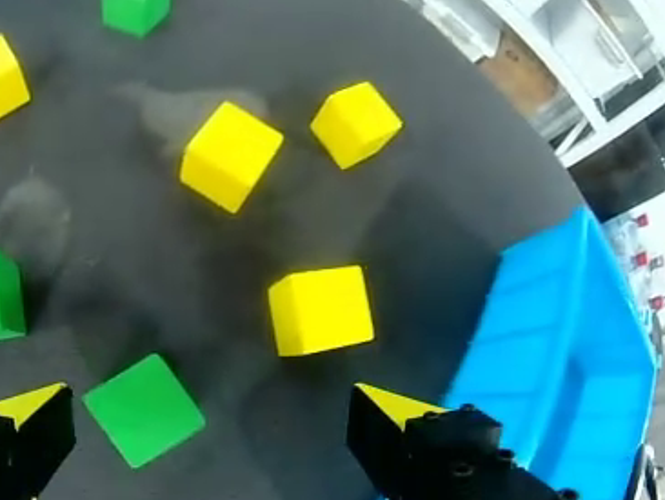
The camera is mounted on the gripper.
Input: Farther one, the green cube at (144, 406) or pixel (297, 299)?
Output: That's pixel (297, 299).
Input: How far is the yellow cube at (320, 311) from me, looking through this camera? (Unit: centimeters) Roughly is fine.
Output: Somewhere near 14 cm.
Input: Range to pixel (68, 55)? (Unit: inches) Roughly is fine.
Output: It's roughly 6 in from the lens.
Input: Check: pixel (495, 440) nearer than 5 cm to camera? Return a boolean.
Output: false
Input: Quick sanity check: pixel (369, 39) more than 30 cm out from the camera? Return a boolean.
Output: false
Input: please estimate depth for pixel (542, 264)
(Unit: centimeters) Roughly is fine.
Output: Close to 19 cm.
